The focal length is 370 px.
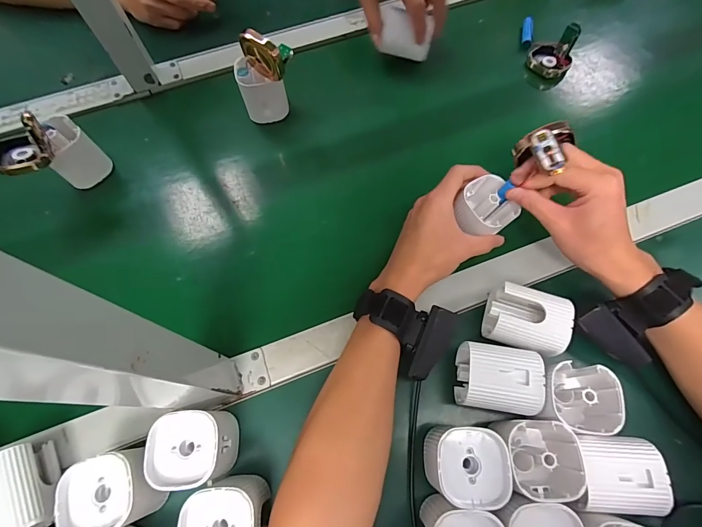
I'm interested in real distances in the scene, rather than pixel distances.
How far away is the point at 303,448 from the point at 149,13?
629mm

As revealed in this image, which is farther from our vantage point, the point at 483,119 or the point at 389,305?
the point at 483,119

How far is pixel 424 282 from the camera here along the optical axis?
0.347 m

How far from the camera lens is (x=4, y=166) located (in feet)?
1.257

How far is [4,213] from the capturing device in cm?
42.2

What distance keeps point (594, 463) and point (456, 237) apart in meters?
0.213

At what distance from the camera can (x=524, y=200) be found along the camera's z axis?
1.136ft

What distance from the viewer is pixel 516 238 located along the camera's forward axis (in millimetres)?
430

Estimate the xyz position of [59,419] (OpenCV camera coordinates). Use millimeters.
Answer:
(-279, 149, 351)

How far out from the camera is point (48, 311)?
1.036ft

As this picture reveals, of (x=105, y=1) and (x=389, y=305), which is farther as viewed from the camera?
(x=105, y=1)

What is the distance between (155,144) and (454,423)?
505 millimetres

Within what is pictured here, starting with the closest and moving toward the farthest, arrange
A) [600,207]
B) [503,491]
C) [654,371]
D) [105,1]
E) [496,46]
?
1. [503,491]
2. [600,207]
3. [654,371]
4. [105,1]
5. [496,46]

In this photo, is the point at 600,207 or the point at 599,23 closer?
the point at 600,207

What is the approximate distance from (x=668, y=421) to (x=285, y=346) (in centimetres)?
37.0

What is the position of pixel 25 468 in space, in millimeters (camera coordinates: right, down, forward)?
(-264, 166, 297)

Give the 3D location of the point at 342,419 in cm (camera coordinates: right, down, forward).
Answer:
(-0.7, 12.2, 28.7)

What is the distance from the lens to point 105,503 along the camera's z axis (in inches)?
10.94

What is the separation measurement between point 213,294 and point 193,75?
0.342 m

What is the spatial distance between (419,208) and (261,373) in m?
0.225

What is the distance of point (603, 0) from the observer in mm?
603

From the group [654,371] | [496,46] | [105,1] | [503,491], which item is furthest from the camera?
[496,46]

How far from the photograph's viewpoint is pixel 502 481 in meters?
0.278
